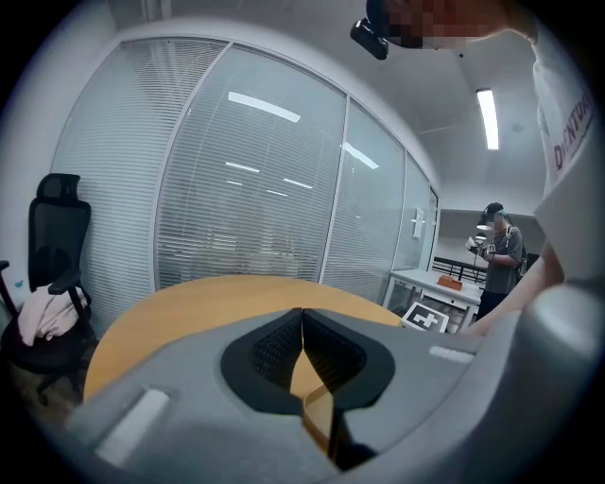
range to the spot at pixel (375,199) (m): 1.29
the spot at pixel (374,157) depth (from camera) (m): 1.23
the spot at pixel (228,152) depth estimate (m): 0.69
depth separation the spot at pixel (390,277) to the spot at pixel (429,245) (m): 0.91
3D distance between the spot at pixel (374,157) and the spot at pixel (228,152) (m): 1.31
